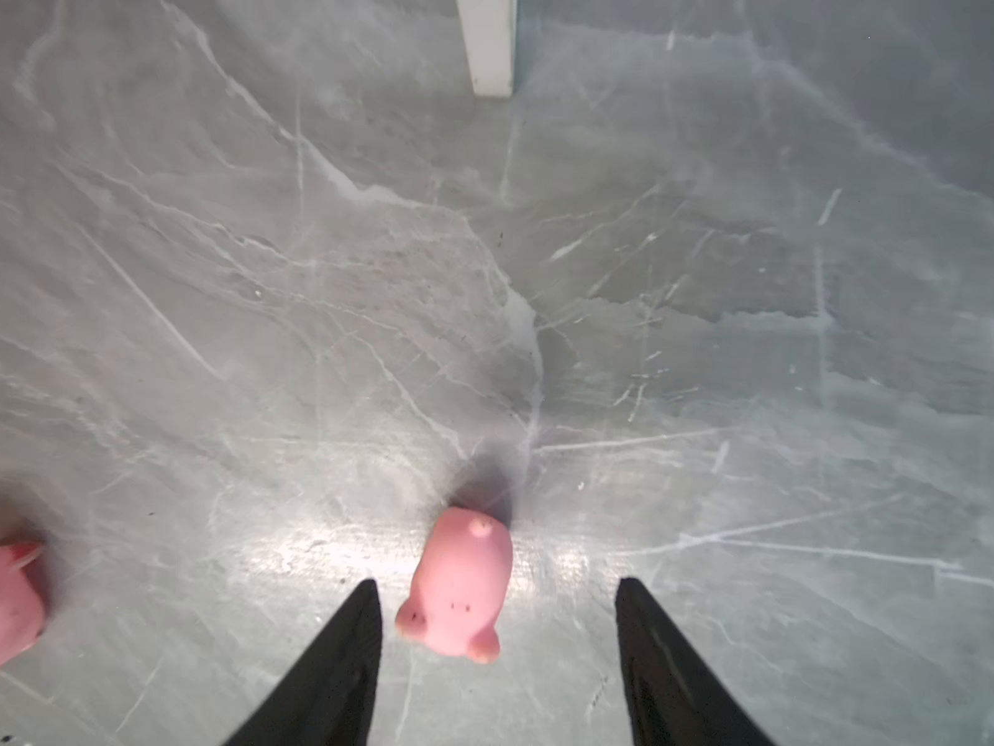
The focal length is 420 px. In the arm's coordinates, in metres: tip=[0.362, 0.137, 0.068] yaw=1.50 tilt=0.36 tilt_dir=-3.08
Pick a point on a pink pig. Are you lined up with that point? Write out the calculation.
Pink pig: at (448, 612)
Spot straight below the gripper: (499, 518)
Error right in the picture ~ -0.015 m
Error up in the picture ~ -0.025 m
Picture right, in the arm's axes = (cos(yaw), sin(yaw)) = (cos(1.50), sin(1.50)) = (0.071, 0.997)
Picture up, in the arm's axes = (-sin(yaw), cos(yaw)) = (-0.997, 0.071)
Move = error right * picture right + error up * picture up = -0.015 * (0.071, 0.997) + (-0.025) * (-0.997, 0.071) = (0.024, -0.017) m
Goal = tip + move = (0.362, 0.137) + (0.024, -0.017) = (0.386, 0.120) m
Distance to move = sqrt(0.024**2 + (-0.017)**2) = 0.029 m
Lined up (within 0.02 m)? 0.029 >= 0.02, so no
